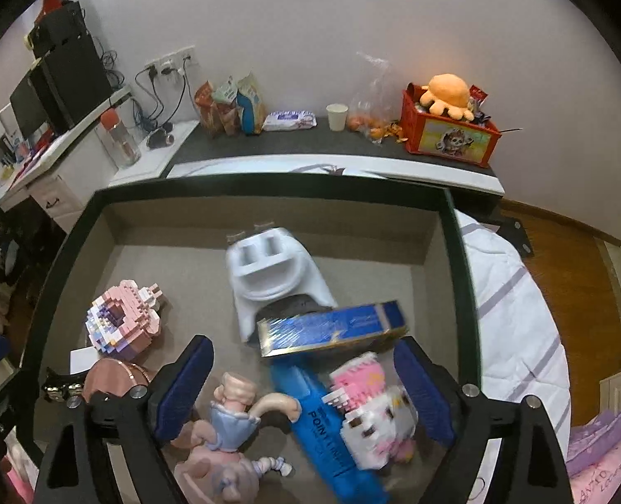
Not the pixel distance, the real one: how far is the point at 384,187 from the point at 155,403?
Around 15.3 cm
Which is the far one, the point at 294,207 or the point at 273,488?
The point at 294,207
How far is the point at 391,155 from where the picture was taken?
Around 76.3 cm
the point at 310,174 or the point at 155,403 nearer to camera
The point at 155,403
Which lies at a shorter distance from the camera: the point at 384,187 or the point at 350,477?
The point at 350,477
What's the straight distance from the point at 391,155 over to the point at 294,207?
Around 71.7 cm
